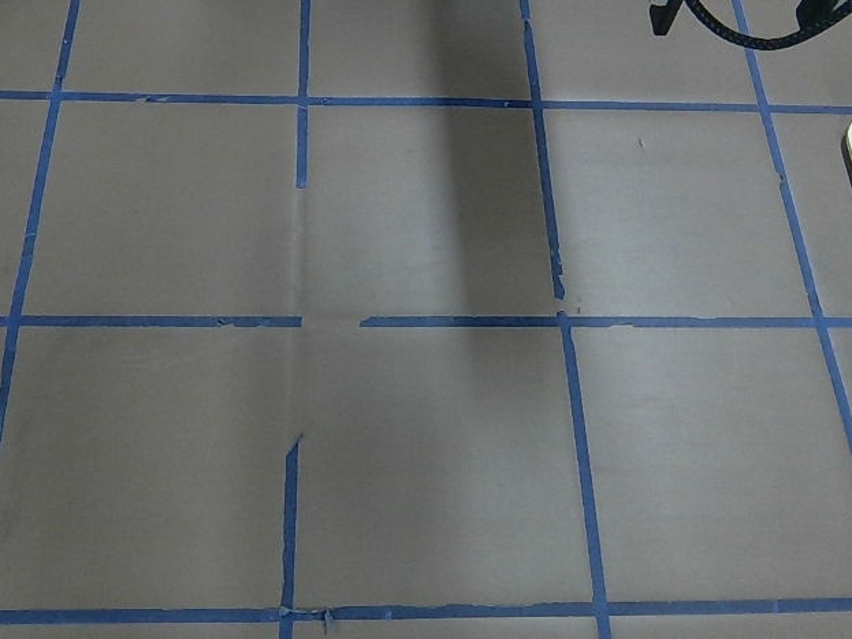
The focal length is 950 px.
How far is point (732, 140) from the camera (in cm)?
97.6
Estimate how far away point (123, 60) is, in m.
0.987
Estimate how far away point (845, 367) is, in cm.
85.4
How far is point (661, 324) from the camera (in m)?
0.868
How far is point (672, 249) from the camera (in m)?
0.905
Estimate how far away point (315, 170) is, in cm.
93.2
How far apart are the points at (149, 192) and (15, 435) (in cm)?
24.8
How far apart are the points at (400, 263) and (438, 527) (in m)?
0.235
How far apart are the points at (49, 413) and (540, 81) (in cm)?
57.2
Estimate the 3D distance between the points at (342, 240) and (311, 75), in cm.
19.0
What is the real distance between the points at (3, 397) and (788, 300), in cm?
70.3
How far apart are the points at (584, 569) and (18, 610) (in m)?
0.441
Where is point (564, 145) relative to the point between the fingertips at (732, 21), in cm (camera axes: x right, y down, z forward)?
-2.9, 6.3, 37.3
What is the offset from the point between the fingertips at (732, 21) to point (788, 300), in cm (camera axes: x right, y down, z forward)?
16.3, 20.8, 29.7
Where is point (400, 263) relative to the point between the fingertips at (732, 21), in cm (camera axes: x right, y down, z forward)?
-19.6, 17.5, 30.1
